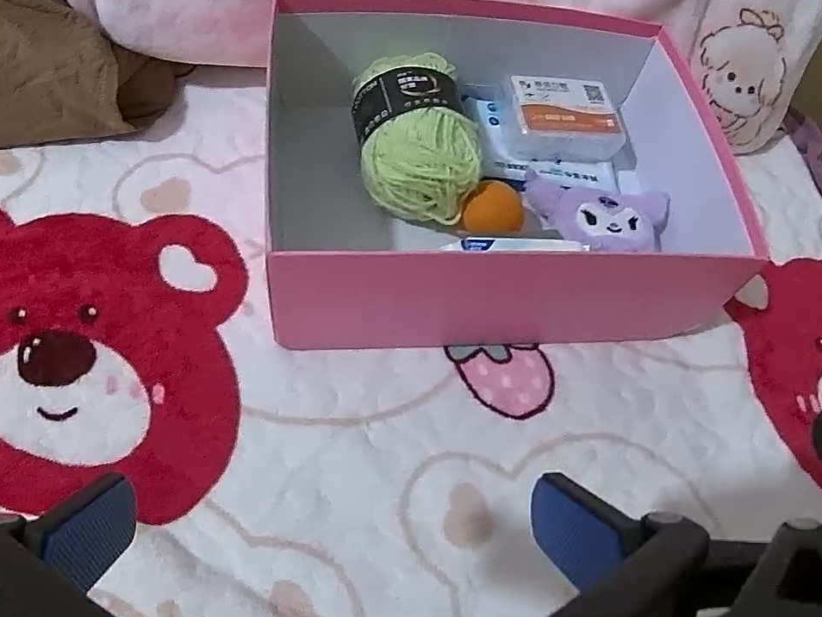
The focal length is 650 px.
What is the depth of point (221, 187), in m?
0.422
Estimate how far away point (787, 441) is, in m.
0.353
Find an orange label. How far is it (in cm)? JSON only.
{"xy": [565, 119], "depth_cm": 40.4}
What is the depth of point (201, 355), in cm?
36.9
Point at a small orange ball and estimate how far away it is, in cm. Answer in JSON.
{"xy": [490, 205], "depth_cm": 38.2}
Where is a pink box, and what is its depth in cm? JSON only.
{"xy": [493, 308], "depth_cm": 33.7}
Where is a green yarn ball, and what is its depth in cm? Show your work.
Pixel: (415, 142)
Edges: (358, 151), (478, 134)
Size in pixels = sqrt((478 - 358)**2 + (151 - 134)**2) = 121 px
Actual size ~ 7.3 cm
Distance = focal length * actual size / size in pixels = 650 * 7.3 / 121 = 39.2 cm
